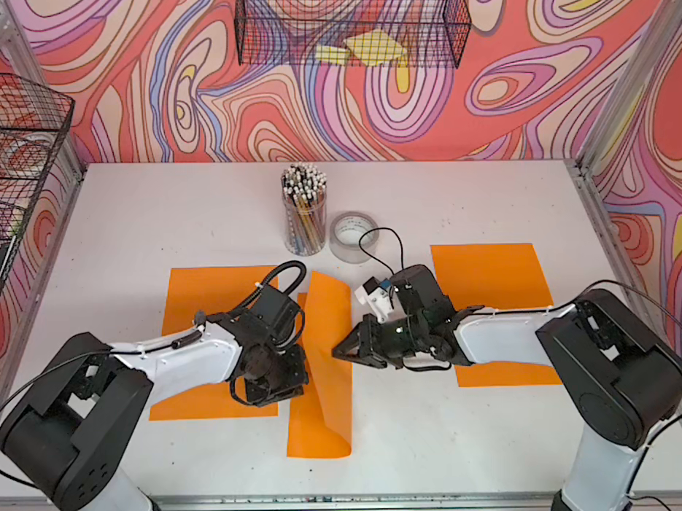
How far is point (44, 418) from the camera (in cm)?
47.2
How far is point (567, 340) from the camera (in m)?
0.517
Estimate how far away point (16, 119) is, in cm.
100.7
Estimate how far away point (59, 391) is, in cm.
47.2
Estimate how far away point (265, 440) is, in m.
0.845
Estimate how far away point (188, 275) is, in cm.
104.2
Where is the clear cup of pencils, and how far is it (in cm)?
(303, 186), 94.7 cm
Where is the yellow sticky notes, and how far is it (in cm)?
(374, 46), 93.1 cm
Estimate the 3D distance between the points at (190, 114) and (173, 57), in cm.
14.4
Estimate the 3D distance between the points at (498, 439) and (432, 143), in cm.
65.1
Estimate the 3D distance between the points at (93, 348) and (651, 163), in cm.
105.6
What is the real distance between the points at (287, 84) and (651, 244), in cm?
78.9
